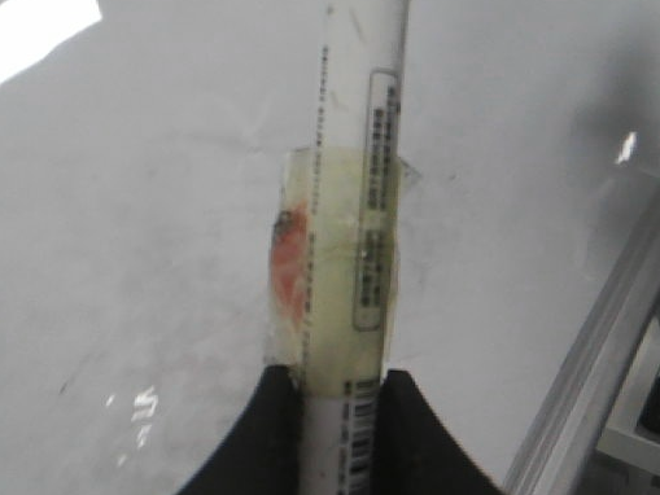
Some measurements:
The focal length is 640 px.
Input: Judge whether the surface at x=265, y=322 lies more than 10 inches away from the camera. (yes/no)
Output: no
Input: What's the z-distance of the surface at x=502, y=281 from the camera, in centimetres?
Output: about 21.5 centimetres
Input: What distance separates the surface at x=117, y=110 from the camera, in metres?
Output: about 0.167 metres
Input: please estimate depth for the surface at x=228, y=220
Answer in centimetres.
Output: about 17.3 centimetres
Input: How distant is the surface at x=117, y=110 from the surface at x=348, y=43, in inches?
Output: about 3.6 inches
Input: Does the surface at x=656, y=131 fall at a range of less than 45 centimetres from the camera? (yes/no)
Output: yes
